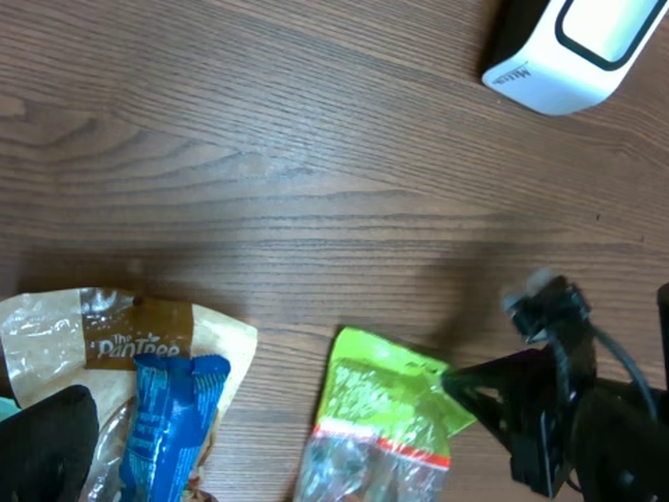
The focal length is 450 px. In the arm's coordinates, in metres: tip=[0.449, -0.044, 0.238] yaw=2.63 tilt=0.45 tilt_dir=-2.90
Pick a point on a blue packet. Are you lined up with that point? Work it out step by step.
Blue packet: at (179, 382)
Spot straight below the gripper: (213, 248)
Error right in the picture ≈ -0.027 m
Error up in the picture ≈ -0.072 m
Picture right, in the arm's axes = (cos(yaw), sin(yaw)) = (cos(2.63), sin(2.63)) = (-0.872, 0.490)
Picture up, in the arm's axes = (-sin(yaw), cos(yaw)) = (-0.490, -0.872)
Move = error right × picture right + error up × picture up = -0.027 × (-0.872, 0.490) + (-0.072) × (-0.490, -0.872) = (0.059, 0.050) m
Goal = tip + move = (0.449, -0.044) + (0.059, 0.050) = (0.508, 0.006) m
Distance to move = √(0.059² + 0.050²) = 0.077 m
Lined up (within 0.02 m)? 0.077 ≥ 0.02, so no
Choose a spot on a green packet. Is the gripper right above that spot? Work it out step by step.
Green packet: at (386, 403)
Spot straight below the gripper: (213, 248)
Error right in the picture ≈ 0.138 m
Error up in the picture ≈ -0.138 m
Picture right, in the arm's axes = (cos(yaw), sin(yaw)) = (cos(2.63), sin(2.63)) = (-0.872, 0.490)
Picture up, in the arm's axes = (-sin(yaw), cos(yaw)) = (-0.490, -0.872)
Move = error right × picture right + error up × picture up = 0.138 × (-0.872, 0.490) + (-0.138) × (-0.490, -0.872) = (-0.053, 0.188) m
Goal = tip + move = (0.449, -0.044) + (-0.053, 0.188) = (0.396, 0.144) m
Distance to move = √((-0.053)² + 0.188²) = 0.195 m
Lined up (within 0.02 m)? 0.195 ≥ 0.02, so no
